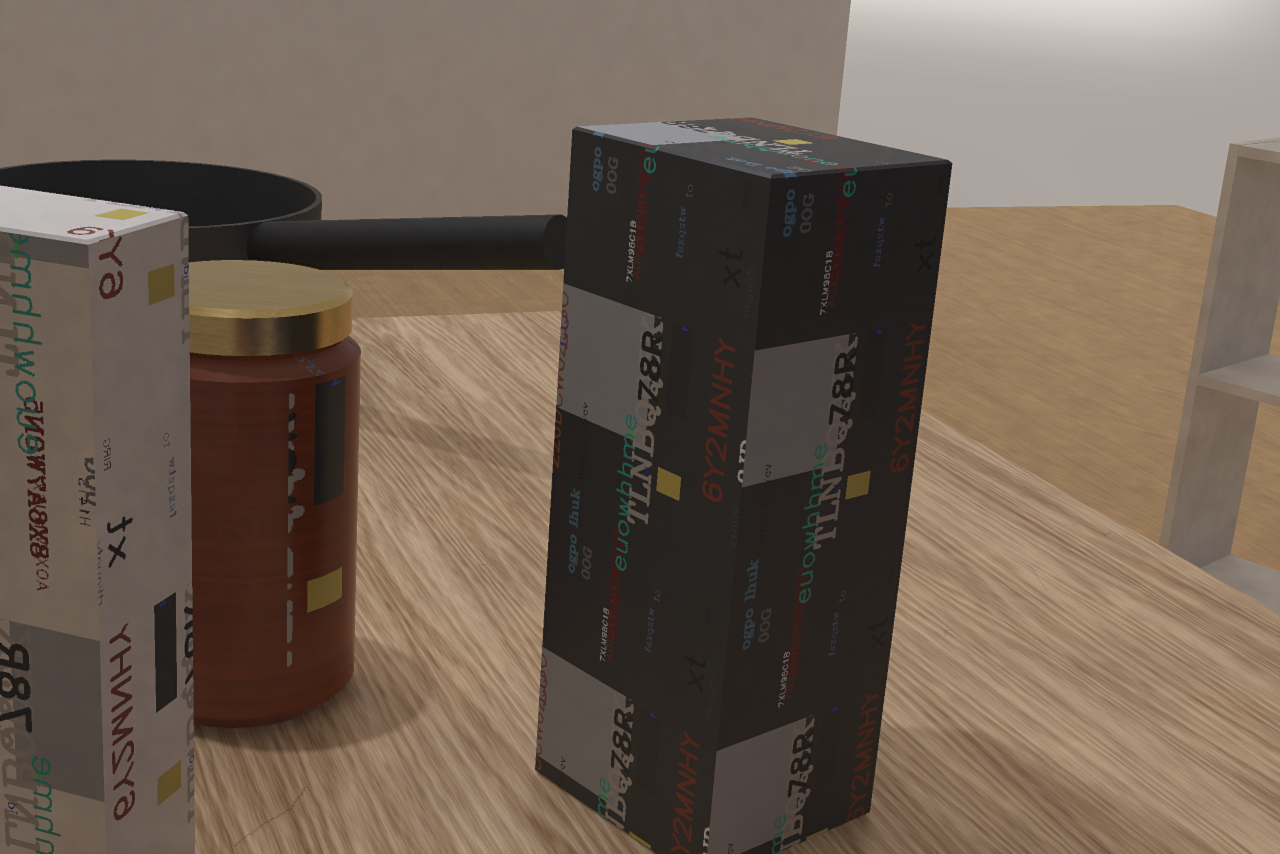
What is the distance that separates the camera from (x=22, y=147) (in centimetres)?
384.1

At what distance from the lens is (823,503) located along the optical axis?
0.45 metres

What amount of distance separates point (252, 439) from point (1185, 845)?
0.964 ft

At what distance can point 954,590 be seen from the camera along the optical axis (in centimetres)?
66.8

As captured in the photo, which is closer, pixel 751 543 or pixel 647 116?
pixel 751 543

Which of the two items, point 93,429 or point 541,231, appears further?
point 541,231

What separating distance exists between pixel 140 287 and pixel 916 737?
0.959 feet

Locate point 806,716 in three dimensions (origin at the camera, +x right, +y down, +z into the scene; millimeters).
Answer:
(45, 79, 469)

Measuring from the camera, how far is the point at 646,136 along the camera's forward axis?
445 millimetres

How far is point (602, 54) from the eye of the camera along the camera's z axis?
497.9 centimetres

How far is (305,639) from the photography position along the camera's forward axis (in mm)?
520

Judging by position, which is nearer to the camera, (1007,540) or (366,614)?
(366,614)

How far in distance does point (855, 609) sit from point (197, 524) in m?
0.19

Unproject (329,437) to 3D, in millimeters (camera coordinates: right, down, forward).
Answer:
(-92, 3, 507)

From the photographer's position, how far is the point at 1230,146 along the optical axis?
1909 millimetres

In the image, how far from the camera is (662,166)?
429 mm

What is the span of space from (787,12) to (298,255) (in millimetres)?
4932
